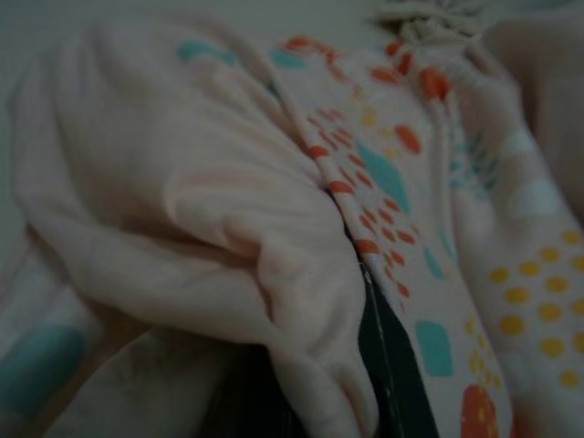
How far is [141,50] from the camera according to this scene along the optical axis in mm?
101

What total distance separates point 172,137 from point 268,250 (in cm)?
3.4

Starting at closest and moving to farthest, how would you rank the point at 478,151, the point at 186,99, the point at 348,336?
the point at 348,336 < the point at 186,99 < the point at 478,151

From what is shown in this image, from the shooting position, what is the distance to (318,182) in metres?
0.097

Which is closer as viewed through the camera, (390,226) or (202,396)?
(202,396)

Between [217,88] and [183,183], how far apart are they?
0.037 metres

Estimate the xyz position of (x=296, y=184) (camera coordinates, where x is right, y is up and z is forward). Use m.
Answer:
(0.000, 0.007, 0.086)

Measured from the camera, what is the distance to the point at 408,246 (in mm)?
111

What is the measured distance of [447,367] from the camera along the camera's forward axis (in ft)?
0.292

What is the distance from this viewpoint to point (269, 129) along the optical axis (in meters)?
0.097

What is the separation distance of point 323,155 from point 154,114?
1.70 inches

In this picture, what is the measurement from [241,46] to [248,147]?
4.8cm

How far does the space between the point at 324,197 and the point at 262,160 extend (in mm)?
17

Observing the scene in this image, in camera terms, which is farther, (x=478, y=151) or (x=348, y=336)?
(x=478, y=151)

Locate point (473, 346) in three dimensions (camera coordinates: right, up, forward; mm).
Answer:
(49, -36, 103)

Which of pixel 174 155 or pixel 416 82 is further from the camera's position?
pixel 416 82

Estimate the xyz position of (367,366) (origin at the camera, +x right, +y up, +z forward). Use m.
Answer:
(0.012, -0.025, 0.062)

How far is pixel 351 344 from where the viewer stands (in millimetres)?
62

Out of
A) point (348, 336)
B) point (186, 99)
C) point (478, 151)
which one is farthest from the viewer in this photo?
point (478, 151)

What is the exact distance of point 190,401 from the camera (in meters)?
0.070

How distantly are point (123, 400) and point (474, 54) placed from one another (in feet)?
0.735

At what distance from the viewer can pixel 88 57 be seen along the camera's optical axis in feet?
0.336

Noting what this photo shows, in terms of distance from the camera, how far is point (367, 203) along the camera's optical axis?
11.0 centimetres
